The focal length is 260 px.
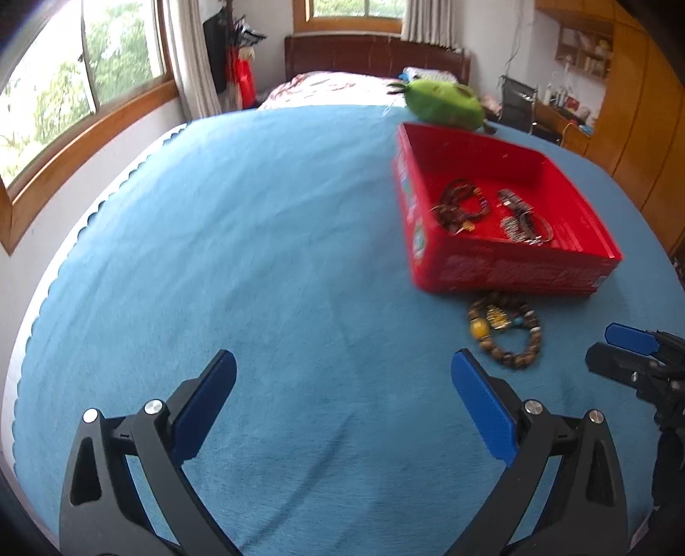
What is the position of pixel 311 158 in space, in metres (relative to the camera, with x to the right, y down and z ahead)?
(-0.049, -0.185, 0.365)

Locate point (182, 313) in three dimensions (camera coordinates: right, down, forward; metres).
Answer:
(-0.148, 0.029, 0.207)

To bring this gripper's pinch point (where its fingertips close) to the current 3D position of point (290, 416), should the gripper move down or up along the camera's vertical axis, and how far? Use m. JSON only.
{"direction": "down", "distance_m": 0.058}

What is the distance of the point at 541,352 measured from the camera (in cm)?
18.4

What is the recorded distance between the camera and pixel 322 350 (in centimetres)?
19.1

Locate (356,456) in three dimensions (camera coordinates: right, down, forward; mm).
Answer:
(8, 115, 146)

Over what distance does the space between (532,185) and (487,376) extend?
41.5 cm

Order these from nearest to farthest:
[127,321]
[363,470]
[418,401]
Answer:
[363,470] → [418,401] → [127,321]

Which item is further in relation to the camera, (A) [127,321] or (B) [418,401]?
(A) [127,321]

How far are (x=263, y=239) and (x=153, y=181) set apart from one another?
1.030ft

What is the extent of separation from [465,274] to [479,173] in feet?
0.80

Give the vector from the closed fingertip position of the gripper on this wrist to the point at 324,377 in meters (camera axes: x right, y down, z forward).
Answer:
(-0.014, 0.033, 0.048)

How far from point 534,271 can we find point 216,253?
1.014 ft

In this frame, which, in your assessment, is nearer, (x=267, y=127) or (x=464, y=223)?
(x=464, y=223)

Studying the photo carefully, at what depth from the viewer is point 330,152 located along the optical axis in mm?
377

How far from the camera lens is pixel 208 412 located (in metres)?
0.08

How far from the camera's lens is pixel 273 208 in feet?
0.95

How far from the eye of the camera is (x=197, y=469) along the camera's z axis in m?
0.13

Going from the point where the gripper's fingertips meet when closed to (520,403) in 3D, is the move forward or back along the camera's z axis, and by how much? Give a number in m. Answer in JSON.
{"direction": "back", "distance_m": 0.063}

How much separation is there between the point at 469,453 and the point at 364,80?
2.49 meters

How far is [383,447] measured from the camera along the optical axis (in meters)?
0.15

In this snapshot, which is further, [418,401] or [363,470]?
[418,401]

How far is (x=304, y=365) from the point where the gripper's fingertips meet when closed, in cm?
6.6

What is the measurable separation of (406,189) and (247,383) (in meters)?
0.23

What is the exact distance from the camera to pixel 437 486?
13.0 centimetres

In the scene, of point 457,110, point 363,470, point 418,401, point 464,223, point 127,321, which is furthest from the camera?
point 457,110

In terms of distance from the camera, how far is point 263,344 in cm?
19.3
